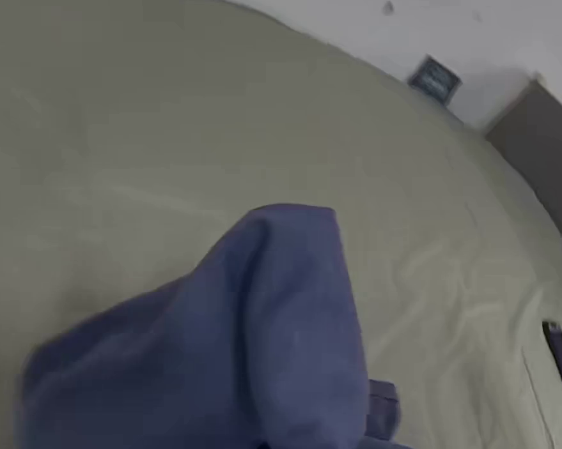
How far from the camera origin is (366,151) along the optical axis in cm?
54.6

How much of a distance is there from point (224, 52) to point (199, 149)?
28.8cm

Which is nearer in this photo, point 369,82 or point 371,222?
point 371,222

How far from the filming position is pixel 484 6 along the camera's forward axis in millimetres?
941

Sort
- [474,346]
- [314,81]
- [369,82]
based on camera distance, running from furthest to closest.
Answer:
[369,82] → [314,81] → [474,346]

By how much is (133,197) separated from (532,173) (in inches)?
45.74

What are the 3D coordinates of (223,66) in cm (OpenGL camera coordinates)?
(-8.7, 23.9, -51.6)

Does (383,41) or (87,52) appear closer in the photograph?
(87,52)

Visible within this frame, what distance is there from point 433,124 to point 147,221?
836mm

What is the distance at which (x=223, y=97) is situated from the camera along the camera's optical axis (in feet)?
1.470

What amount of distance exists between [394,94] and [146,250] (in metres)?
0.832

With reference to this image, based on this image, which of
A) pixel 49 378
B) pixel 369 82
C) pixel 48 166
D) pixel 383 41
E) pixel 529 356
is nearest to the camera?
pixel 49 378

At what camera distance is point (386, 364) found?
0.969ft

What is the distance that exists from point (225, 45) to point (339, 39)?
0.591 meters

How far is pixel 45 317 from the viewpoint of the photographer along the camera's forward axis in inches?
7.47

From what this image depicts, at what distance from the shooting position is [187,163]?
335 millimetres

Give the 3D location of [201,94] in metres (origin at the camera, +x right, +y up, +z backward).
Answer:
(-0.098, 0.162, -0.429)

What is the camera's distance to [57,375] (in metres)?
0.161

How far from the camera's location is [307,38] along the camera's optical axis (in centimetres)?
89.0

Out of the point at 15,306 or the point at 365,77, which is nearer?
the point at 15,306

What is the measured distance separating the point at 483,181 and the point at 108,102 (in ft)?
2.560

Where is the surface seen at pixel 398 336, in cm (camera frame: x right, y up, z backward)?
(11.3, -10.6, -32.5)

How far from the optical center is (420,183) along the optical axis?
573 millimetres
